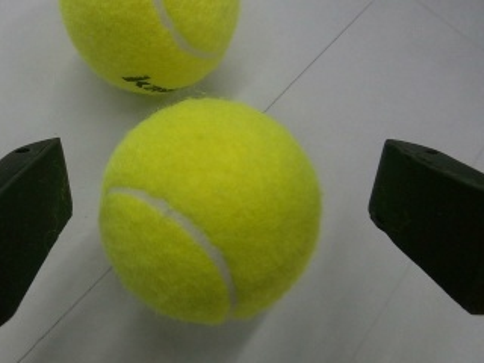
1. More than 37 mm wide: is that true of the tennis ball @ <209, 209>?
Yes.
